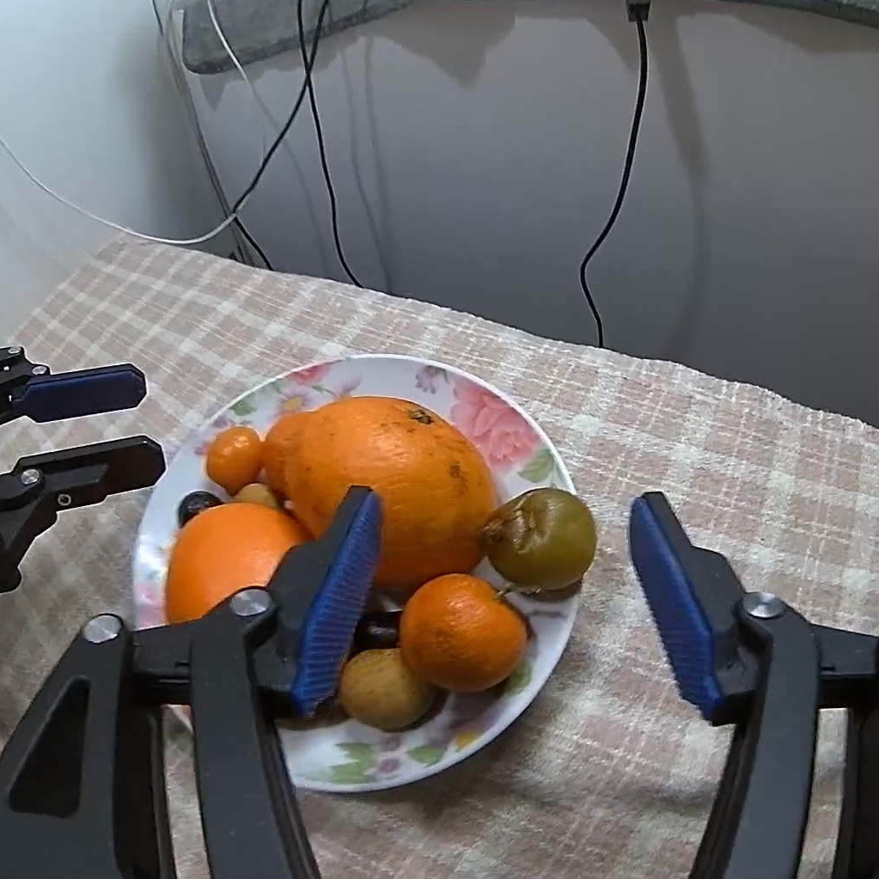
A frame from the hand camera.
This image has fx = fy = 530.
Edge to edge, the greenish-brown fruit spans 3.3 cm.
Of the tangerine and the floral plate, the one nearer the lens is the tangerine.
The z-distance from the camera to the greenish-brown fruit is 14.5 cm.
